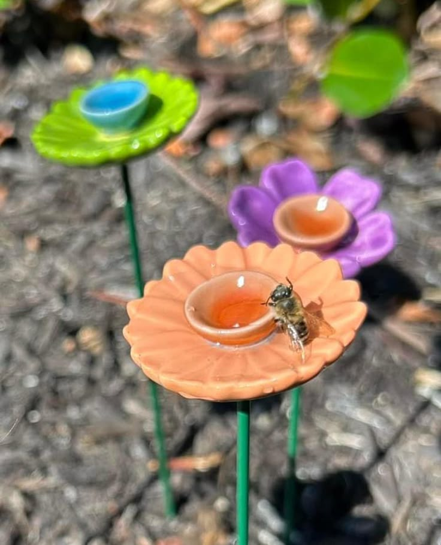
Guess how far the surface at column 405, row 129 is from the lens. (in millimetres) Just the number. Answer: 646
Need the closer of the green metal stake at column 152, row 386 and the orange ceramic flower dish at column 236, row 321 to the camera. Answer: orange ceramic flower dish
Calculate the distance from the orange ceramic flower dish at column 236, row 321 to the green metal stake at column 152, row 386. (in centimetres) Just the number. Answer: 11.2
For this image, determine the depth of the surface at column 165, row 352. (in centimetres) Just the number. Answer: 35.0
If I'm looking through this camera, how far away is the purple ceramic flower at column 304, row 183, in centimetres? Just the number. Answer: 48.4
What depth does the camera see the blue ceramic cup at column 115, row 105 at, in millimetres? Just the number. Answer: 447
